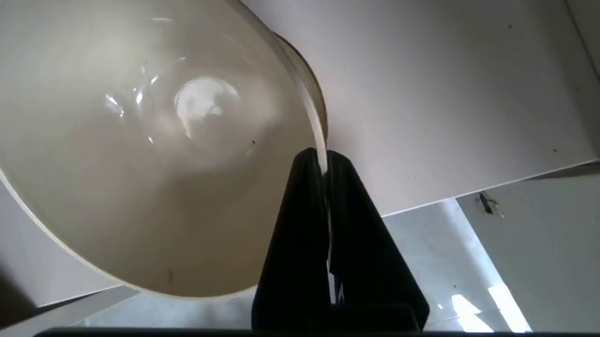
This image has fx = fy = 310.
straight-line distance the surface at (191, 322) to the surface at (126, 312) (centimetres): 16
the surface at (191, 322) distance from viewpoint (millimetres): 680
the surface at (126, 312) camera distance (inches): 27
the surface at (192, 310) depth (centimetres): 67
